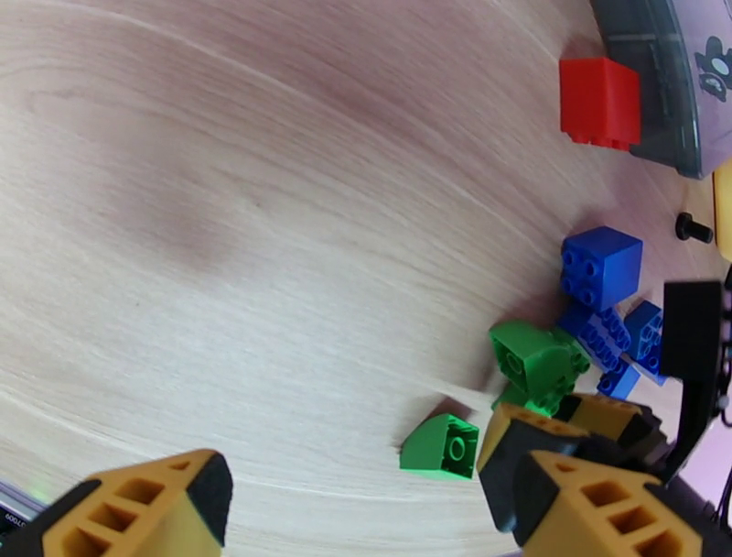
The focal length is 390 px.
If the small green lego at (441,446)'s image x-coordinate (increasing rightward) were mistakenly reported using the red lego at (598,103)'s, would the value be too large or too small?
A) too small
B) too large
B
To push the small green lego at (441,446) away from the red lego at (598,103), which side of the small green lego at (441,446) does my hand go on, left or right, from the camera's view?
A) right
B) left
A
